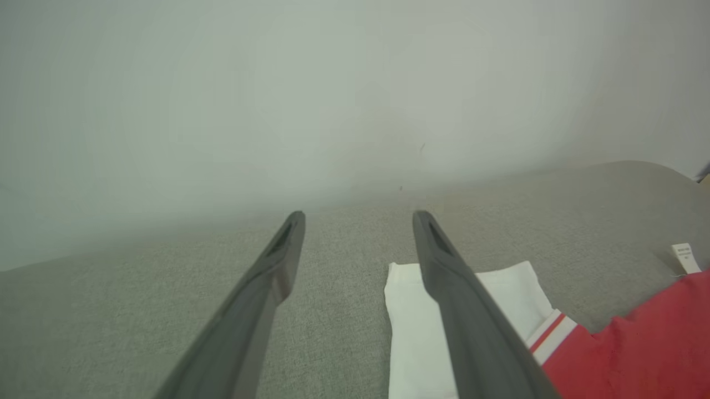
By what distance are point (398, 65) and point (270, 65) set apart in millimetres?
170

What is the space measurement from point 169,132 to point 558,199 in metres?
0.553

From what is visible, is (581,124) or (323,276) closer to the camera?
(323,276)

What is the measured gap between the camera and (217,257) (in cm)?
28.1

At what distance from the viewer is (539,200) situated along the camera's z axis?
39.3 centimetres

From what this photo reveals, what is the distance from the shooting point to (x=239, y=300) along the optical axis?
0.230 feet

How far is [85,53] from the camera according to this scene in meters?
0.259

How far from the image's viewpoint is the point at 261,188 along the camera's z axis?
416 mm

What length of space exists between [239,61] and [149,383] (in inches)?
12.70

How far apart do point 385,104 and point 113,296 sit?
15.41 inches

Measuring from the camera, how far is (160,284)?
0.824 ft

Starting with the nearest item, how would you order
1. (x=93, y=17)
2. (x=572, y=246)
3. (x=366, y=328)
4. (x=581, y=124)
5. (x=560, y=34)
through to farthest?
1. (x=366, y=328)
2. (x=93, y=17)
3. (x=572, y=246)
4. (x=560, y=34)
5. (x=581, y=124)

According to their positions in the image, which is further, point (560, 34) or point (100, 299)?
point (560, 34)

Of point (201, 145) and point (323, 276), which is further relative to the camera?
point (201, 145)

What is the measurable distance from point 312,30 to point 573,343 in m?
0.402

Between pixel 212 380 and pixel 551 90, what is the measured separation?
2.057ft

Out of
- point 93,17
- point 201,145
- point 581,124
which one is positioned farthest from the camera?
point 581,124

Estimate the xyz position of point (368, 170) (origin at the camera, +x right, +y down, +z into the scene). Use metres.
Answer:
(0.026, -0.070, 0.459)

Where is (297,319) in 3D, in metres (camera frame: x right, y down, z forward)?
(-0.047, 0.090, 0.223)

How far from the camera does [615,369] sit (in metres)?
0.188

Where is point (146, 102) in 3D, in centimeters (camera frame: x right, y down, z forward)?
(-24.0, -12.8, 30.2)

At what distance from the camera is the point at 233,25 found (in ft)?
0.935

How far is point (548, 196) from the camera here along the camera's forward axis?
405 millimetres
